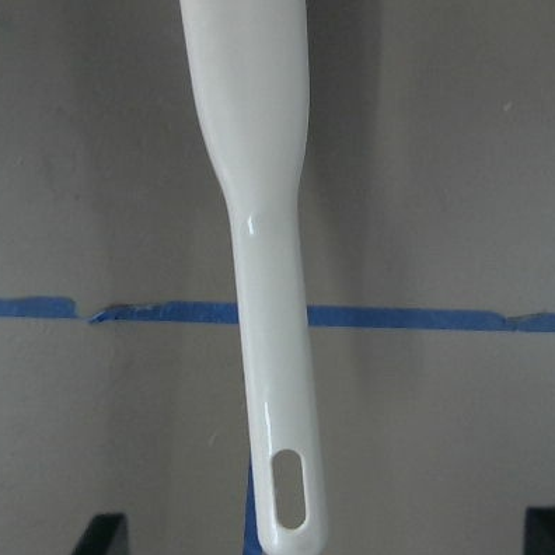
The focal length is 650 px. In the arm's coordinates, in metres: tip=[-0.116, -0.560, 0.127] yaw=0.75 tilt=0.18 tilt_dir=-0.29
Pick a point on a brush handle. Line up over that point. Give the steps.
Brush handle: at (272, 304)
Going straight down, the gripper lands at: (292, 410)
Error right in the picture ~ -0.005 m
Error up in the picture ~ 0.036 m
Picture right, in the arm's axes = (cos(yaw), sin(yaw)) = (cos(0.75), sin(0.75)) = (0.732, 0.682)
Picture up, in the arm's axes = (-sin(yaw), cos(yaw)) = (-0.682, 0.732)
Move = error right * picture right + error up * picture up = -0.005 * (0.732, 0.682) + 0.036 * (-0.682, 0.732) = (-0.028, 0.023) m
Goal = tip + move = (-0.116, -0.560) + (-0.028, 0.023) = (-0.144, -0.537) m
Length of the move = sqrt((-0.028)**2 + 0.023**2) = 0.036 m
Lined up before the move (within 0.02 m)? 0.036 >= 0.02, so no
